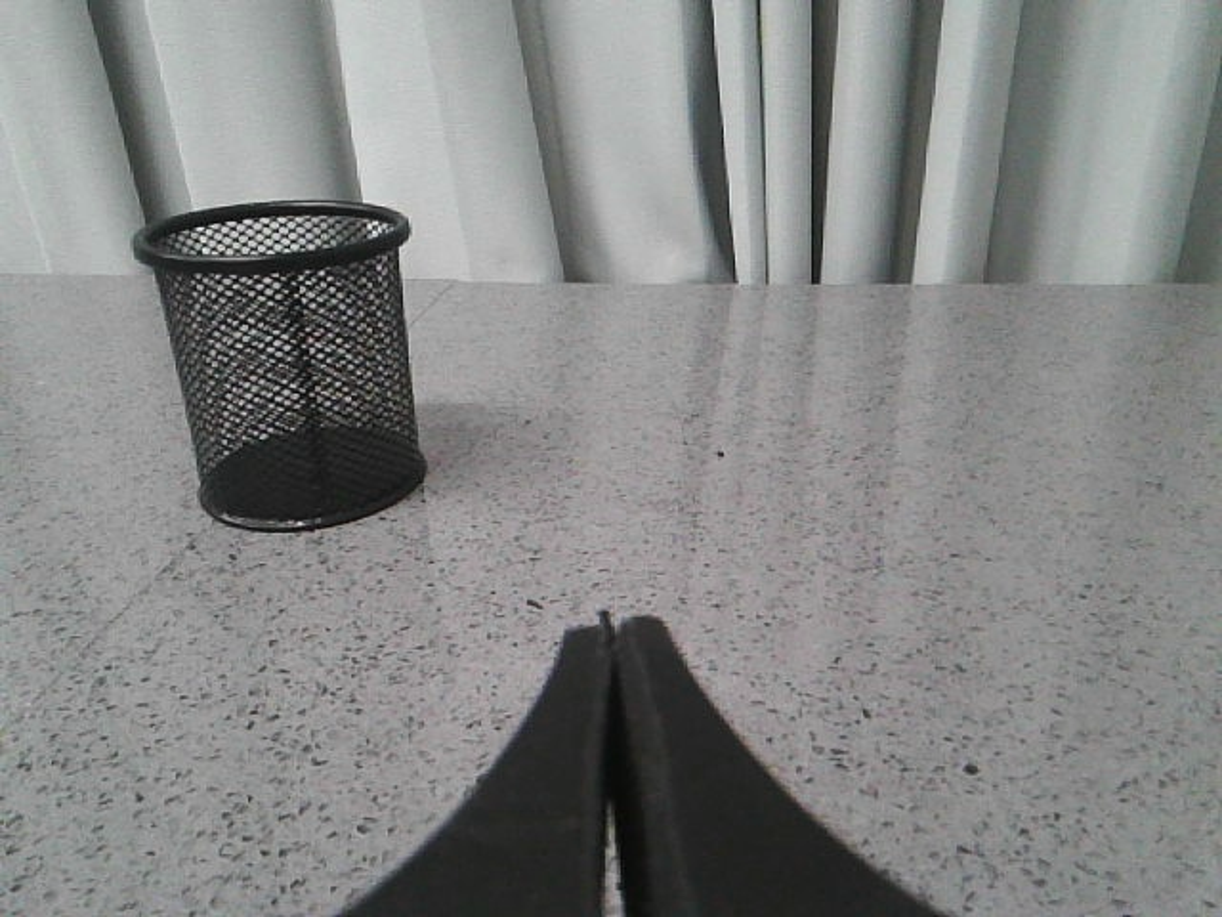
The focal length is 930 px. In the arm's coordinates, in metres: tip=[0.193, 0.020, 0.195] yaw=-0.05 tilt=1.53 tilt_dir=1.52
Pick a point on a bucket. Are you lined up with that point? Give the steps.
Bucket: at (289, 363)
Where the gripper would land if it went straight down: below the image
Gap right in the image ≈ -0.105 m
Gap up in the image ≈ 0.192 m
Image right, in the arm's axes = (cos(yaw), sin(yaw)) = (cos(-0.05), sin(-0.05)) = (0.999, -0.050)
Image up, in the arm's axes = (-sin(yaw), cos(yaw)) = (0.050, 0.999)
Move = gap right · image right + gap up · image up = -0.105 · (0.999, -0.050) + 0.192 · (0.050, 0.999) = (-0.095, 0.197) m
Goal = tip + move = (0.193, 0.020) + (-0.095, 0.197) = (0.098, 0.217) m
Distance to move = √((-0.095)² + 0.197²) = 0.219 m
Lined up (within 0.02 m)? 0.219 ≥ 0.02, so no
